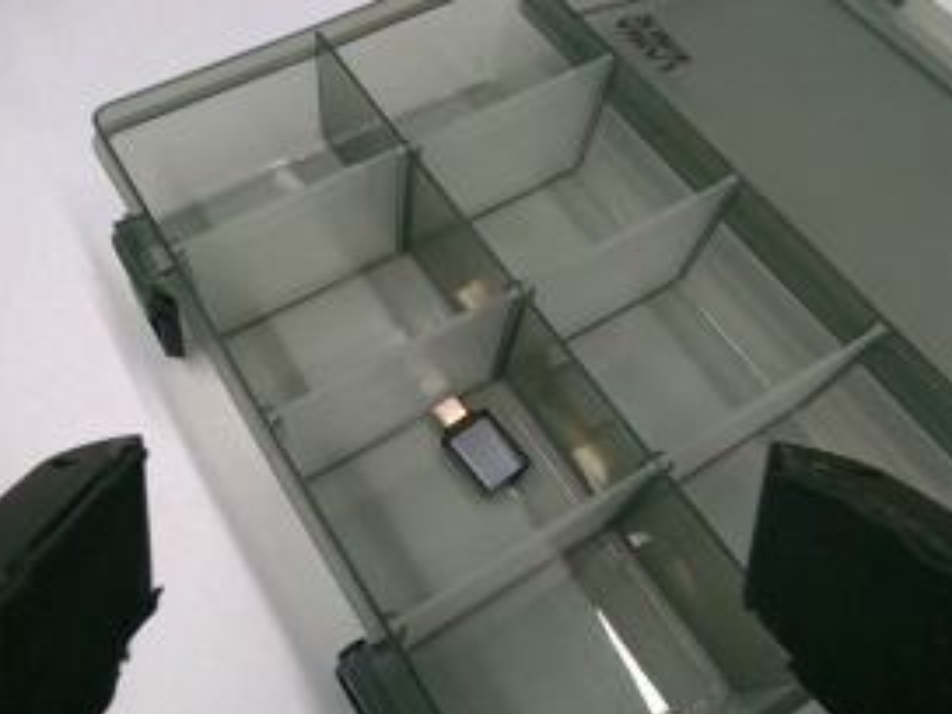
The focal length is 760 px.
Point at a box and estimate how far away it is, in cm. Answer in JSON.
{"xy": [610, 106], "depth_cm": 21.4}
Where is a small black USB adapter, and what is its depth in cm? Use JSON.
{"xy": [484, 453], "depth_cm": 19.1}
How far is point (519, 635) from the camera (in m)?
0.177
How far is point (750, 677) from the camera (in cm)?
16.0
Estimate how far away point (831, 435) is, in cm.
19.6
